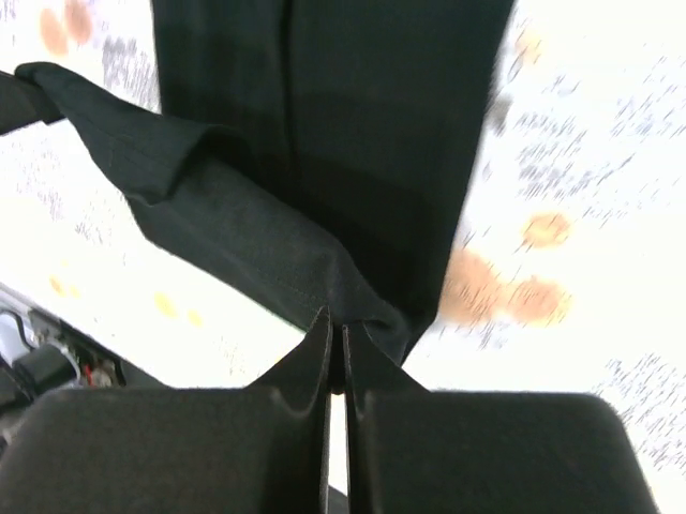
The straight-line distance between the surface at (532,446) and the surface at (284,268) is 13.3 centimeters.
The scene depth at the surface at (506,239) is 21.0 centimeters.
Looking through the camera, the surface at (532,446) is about 3.1 centimeters away.
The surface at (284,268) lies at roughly 15.8 centimeters from the camera.
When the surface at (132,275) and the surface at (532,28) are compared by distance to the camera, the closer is the surface at (532,28).
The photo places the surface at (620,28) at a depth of 15.7 centimeters.
